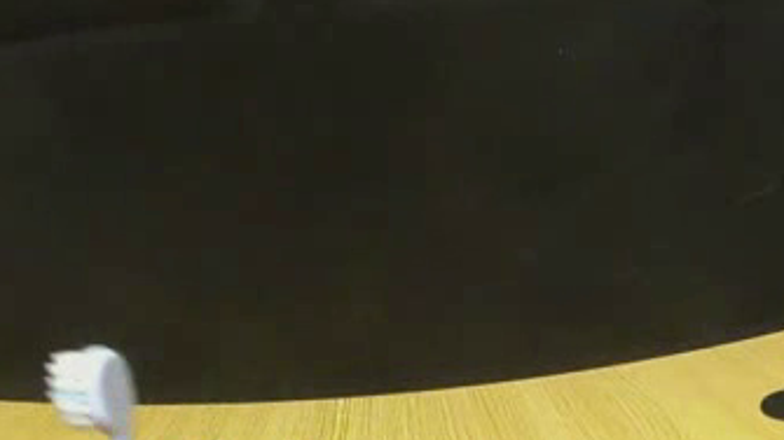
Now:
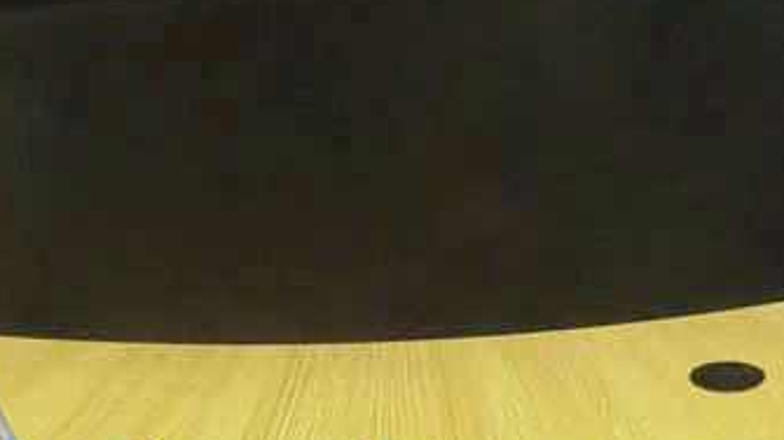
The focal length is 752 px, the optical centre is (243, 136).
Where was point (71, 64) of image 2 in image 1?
[64, 100]
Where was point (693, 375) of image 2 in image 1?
[764, 405]
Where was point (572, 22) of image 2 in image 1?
[617, 33]
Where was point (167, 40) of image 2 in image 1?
[173, 72]
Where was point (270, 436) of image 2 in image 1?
out of view
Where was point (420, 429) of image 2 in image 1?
out of view
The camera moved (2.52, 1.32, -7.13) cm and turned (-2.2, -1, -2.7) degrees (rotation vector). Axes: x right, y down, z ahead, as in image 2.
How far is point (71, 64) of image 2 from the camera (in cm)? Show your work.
Match in image 1: (64, 100)
Lens distortion: too large to triangulate
Depth ≈ 66.2 cm
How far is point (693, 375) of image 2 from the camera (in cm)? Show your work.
Match in image 1: (764, 405)
Lens distortion: too large to triangulate
Depth ≈ 53.0 cm
